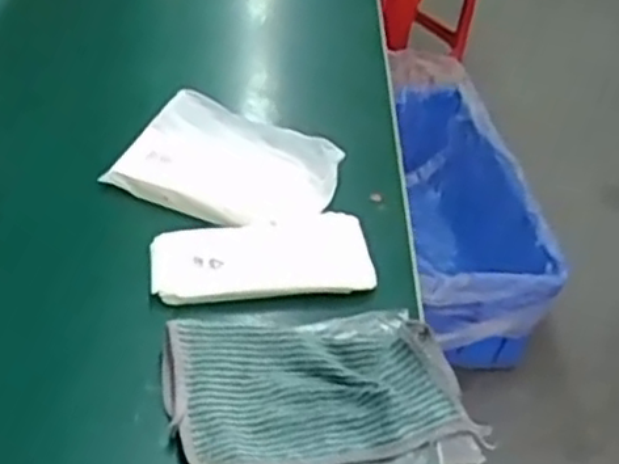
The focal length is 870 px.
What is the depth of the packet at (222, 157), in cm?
83.0
